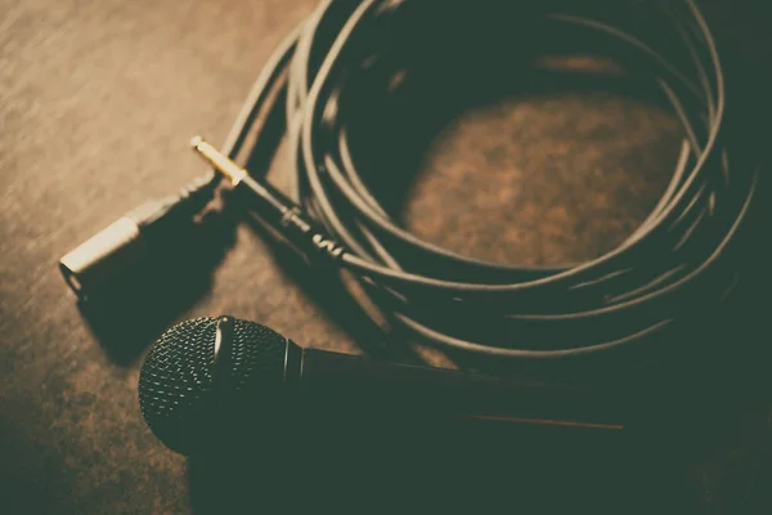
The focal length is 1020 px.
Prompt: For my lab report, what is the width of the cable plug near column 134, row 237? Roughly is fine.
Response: The cable plug near column 134, row 237 has a width of 0.02 meters.

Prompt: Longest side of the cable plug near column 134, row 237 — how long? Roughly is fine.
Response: In the real world, the longest dimension of the cable plug near column 134, row 237 is about 0.07 meters.

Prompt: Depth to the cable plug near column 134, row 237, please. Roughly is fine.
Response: The camera is separated from the cable plug near column 134, row 237 by 0.40 meters.

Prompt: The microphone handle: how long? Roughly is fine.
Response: Measured along its longest side, the microphone handle is about 0.12 meters.

